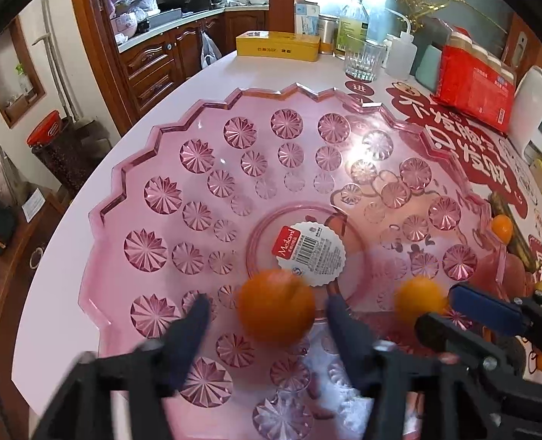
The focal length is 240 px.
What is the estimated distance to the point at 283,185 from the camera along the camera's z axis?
202 millimetres

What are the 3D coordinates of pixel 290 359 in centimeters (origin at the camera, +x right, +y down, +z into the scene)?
(1.2, 8.1, 12.0)

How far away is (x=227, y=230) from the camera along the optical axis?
6.88 inches

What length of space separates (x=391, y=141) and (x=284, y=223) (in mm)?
124

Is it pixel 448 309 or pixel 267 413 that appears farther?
pixel 448 309

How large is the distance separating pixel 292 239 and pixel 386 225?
3.21 inches

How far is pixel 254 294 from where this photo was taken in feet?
0.38

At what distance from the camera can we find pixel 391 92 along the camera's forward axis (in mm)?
372

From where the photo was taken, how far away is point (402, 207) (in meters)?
0.18

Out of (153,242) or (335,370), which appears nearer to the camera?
(335,370)

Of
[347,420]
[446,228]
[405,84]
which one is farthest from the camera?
[405,84]

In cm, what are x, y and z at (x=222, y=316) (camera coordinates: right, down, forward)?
(-3.0, 5.8, 13.3)

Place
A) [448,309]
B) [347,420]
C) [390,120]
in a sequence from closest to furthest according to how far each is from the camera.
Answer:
[347,420], [448,309], [390,120]

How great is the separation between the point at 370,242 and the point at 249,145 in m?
0.13

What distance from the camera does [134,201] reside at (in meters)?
0.13

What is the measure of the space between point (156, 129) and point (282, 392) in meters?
0.19

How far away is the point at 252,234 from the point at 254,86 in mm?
276

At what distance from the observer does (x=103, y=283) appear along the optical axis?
9.6 centimetres

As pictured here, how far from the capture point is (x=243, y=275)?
0.533 ft

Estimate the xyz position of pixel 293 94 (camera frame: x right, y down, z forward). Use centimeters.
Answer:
(2.1, -11.5, 19.3)

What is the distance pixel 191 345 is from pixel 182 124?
15.8 cm

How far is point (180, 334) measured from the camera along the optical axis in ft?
0.25

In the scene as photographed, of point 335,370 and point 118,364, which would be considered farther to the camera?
point 335,370
